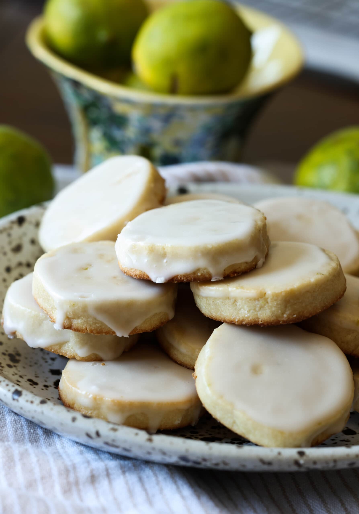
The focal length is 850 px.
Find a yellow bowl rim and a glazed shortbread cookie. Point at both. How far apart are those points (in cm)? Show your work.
Yellow bowl rim: pixel (154, 96), depth ≈ 45.8 cm
Glazed shortbread cookie: pixel (274, 384), depth ≈ 26.0 cm
Difference in the image plane ≈ 13.2 cm
Depth difference = 45.8 - 26.0 = 19.8 cm
Straight-line distance = √(difference in the image plane² + depth difference²) = √(13.2² + 19.8²) = 23.8 cm
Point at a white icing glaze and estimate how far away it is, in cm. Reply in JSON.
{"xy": [191, 239], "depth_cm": 27.3}
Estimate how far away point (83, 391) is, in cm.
26.8
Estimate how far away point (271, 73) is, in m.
0.522
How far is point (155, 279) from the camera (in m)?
0.274
